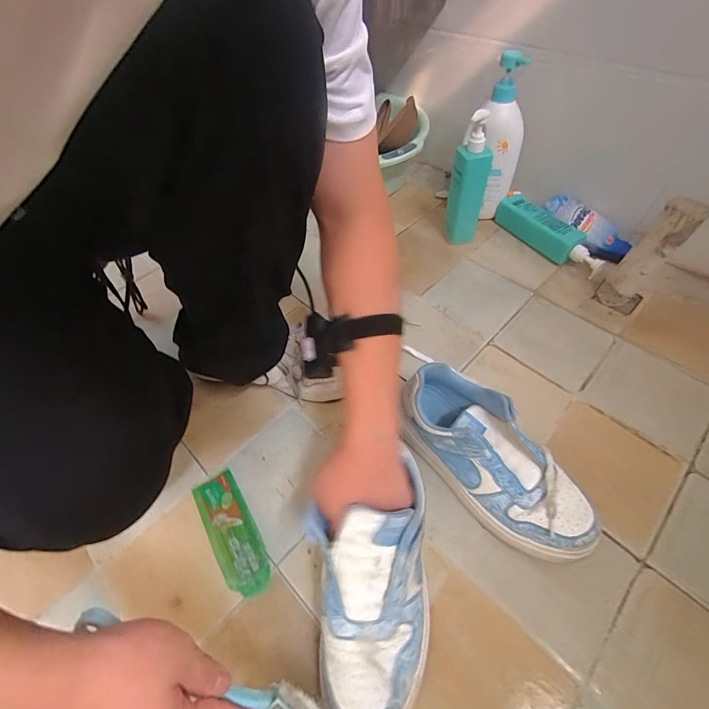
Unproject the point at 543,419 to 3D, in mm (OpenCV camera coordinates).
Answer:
(275, 94, 518)

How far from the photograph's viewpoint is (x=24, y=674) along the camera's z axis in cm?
19.6

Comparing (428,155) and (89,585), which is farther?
(428,155)

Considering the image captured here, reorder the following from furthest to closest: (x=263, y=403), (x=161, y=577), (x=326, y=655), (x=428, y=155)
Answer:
(x=428, y=155) > (x=263, y=403) > (x=161, y=577) > (x=326, y=655)

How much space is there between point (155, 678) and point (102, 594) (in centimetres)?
24.0

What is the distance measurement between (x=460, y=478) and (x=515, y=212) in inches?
23.18

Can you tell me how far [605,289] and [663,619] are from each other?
0.490 metres

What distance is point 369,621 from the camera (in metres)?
0.336

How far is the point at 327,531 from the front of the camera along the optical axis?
0.354 metres

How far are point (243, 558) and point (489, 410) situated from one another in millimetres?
346

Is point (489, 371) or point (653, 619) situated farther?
point (489, 371)

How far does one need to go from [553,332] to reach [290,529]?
1.698ft

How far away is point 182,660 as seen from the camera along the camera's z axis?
0.252 m

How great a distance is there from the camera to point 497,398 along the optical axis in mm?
425

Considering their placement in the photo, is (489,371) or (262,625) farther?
(489,371)

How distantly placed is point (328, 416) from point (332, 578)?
223mm

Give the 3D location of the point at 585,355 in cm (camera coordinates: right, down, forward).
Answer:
(37.4, 0.1, 57.6)

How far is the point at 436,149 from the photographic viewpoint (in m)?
0.889

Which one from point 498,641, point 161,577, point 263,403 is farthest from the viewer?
point 263,403

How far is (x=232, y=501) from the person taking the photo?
0.462 metres

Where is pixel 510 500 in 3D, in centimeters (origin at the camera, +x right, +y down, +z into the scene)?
(17.5, 16.4, 40.2)

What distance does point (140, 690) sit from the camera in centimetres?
22.8

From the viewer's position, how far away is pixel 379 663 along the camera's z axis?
12.79 inches
